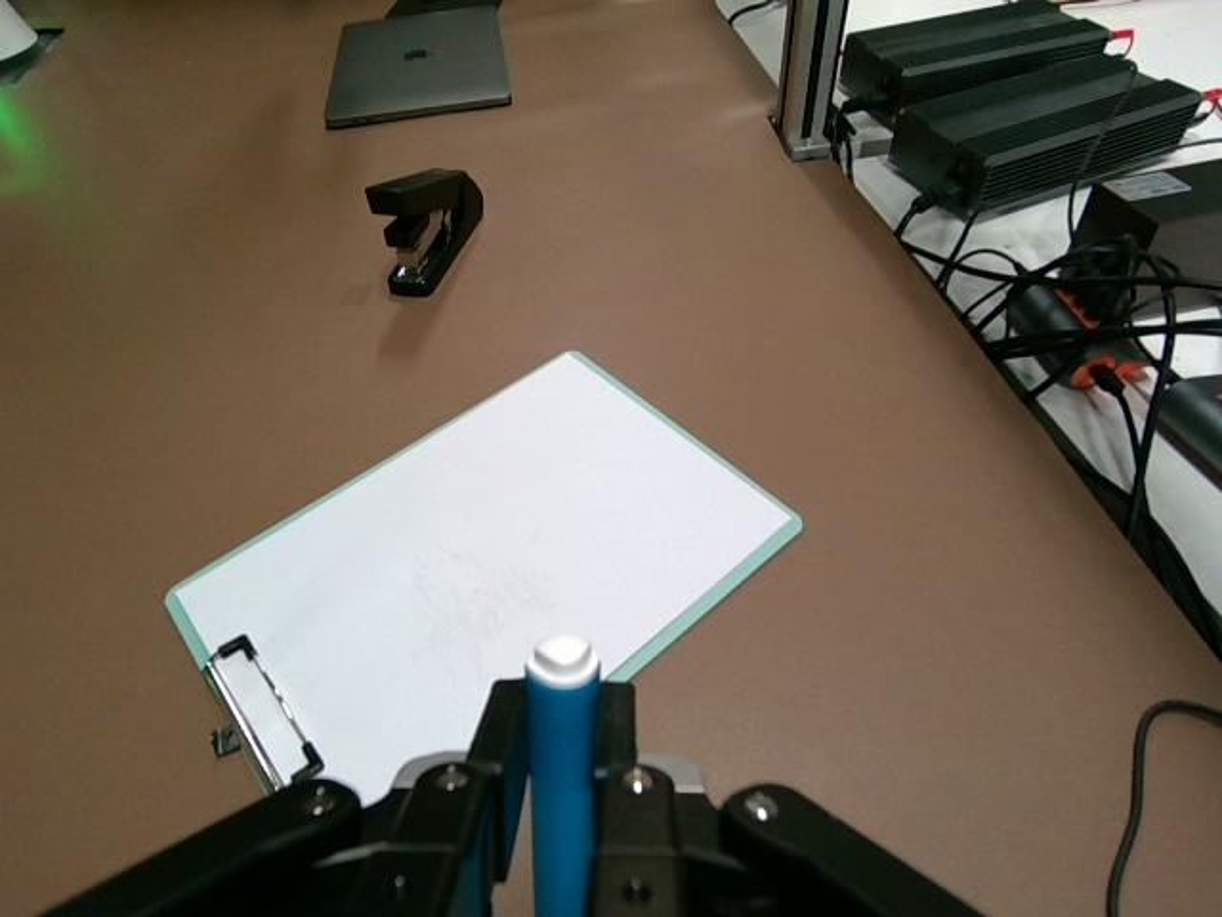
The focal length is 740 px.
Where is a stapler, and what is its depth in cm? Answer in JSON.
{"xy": [434, 205], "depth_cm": 60.2}
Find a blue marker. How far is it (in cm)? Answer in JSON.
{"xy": [562, 669], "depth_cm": 14.9}
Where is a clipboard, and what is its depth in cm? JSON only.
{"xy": [354, 635], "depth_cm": 40.3}
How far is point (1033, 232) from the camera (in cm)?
63.3
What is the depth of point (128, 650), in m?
0.406
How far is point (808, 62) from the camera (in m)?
0.700
